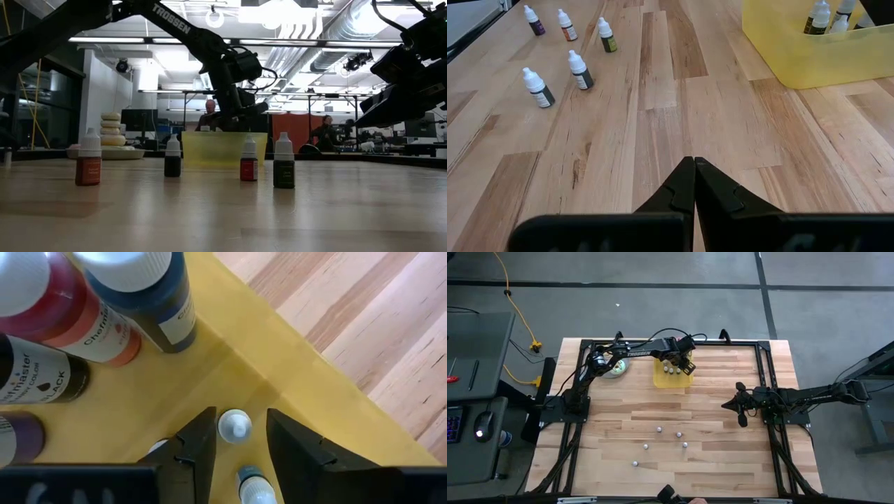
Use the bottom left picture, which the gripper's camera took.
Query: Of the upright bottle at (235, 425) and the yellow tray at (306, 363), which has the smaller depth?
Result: upright bottle
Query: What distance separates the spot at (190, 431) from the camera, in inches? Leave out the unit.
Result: 3.1
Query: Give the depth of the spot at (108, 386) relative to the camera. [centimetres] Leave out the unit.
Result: 14.8
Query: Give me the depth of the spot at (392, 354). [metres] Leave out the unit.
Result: 0.161
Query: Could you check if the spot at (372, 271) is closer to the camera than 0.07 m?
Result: No.
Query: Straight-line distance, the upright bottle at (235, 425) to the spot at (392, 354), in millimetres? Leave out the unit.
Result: 136
